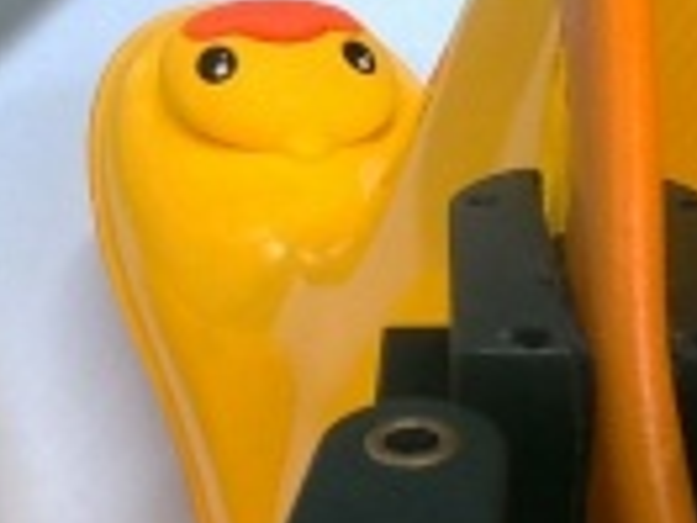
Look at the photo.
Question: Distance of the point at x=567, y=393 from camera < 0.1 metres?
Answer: Yep.

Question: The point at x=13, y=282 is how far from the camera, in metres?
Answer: 0.301 metres.

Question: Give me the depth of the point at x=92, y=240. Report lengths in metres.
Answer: 0.308 metres.

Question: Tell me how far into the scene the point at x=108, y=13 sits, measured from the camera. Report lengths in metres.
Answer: 0.328 metres.

